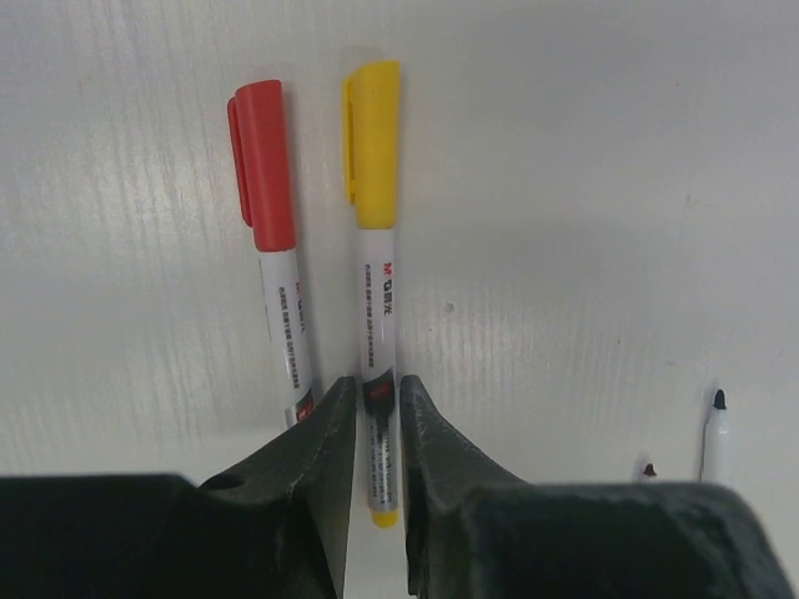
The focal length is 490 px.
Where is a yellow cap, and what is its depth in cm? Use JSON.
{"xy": [370, 90], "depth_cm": 11.9}
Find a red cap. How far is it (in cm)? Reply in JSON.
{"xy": [256, 119], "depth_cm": 11.7}
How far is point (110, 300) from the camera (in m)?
0.134
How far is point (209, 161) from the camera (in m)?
0.127
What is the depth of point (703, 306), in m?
0.162
